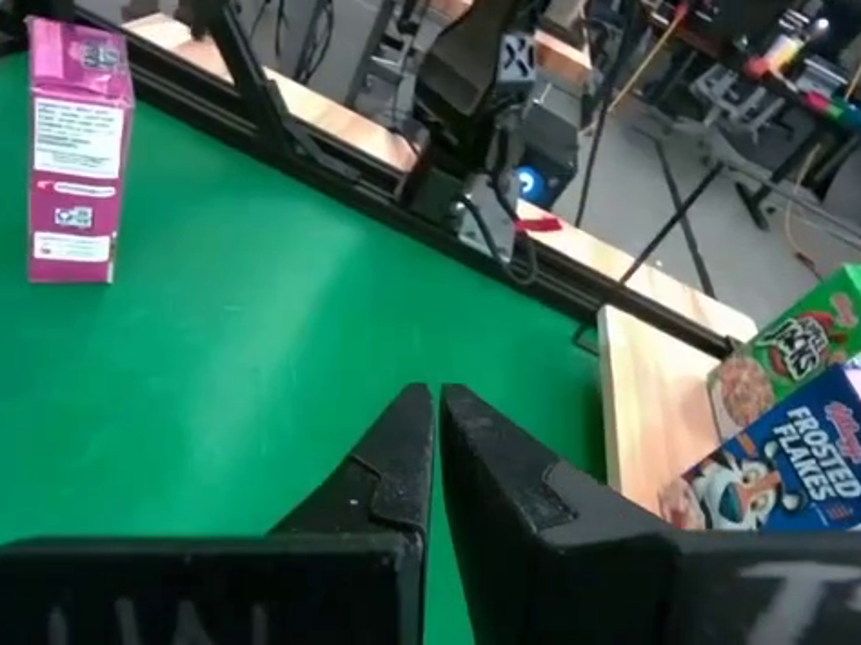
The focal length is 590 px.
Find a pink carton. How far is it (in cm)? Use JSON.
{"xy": [80, 79], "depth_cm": 26.9}
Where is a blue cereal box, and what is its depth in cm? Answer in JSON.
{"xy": [843, 462], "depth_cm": 23.7}
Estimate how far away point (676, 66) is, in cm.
369.2
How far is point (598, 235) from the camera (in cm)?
267.0
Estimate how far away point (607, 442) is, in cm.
36.4
